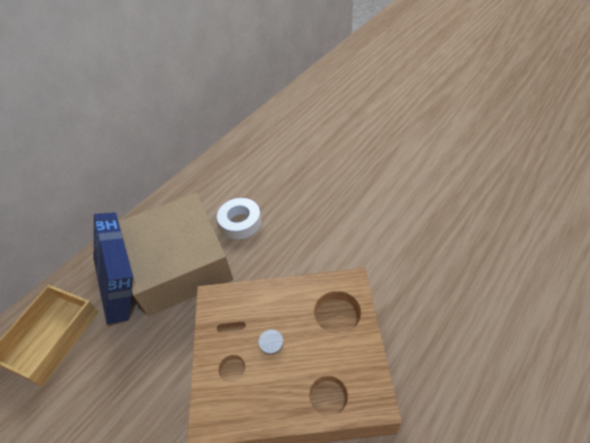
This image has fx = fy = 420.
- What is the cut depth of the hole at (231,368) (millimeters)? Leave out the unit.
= 11
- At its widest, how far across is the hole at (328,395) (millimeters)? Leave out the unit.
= 36
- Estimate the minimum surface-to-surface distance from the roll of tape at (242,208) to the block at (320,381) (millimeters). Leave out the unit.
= 93
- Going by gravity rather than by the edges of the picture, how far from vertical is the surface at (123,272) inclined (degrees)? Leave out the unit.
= 66
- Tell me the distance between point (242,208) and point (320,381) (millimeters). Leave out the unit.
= 266
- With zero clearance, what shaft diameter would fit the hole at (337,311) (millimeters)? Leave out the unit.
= 50
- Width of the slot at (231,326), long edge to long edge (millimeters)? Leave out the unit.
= 10
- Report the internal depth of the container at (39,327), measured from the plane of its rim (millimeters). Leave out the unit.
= 25
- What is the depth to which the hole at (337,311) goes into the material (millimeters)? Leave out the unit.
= 19
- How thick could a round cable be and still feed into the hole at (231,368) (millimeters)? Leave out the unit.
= 27
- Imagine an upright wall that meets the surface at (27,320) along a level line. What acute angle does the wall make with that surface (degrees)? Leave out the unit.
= 0
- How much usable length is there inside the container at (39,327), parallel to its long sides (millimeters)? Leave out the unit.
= 91
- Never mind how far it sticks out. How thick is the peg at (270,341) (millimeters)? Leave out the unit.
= 25
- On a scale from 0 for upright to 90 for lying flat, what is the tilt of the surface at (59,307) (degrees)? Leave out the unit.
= 90
